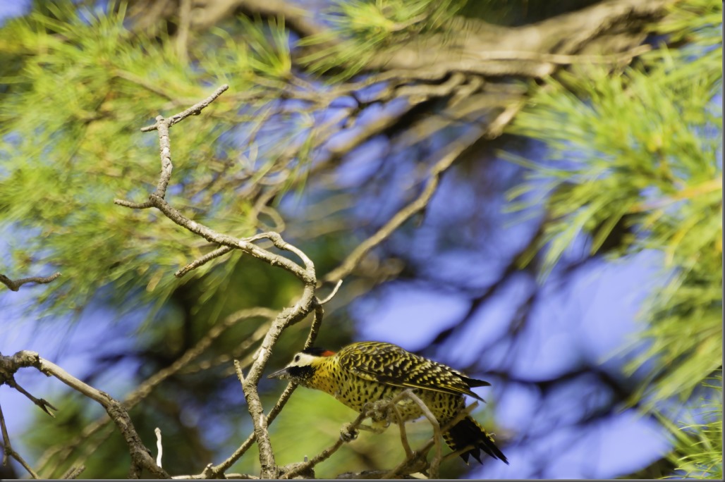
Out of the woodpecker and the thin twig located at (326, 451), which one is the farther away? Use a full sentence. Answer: Checking the woodpecker against the thin twig located at (326, 451), the farther from the camera turns out to be the woodpecker.
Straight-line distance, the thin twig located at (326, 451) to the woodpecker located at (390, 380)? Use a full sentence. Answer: The estimated distance from the woodpecker located at (390, 380) to the thin twig located at (326, 451) is 24.5 cm.
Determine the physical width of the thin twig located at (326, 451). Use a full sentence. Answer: The width across the thin twig located at (326, 451) works out to 0.7 cm.
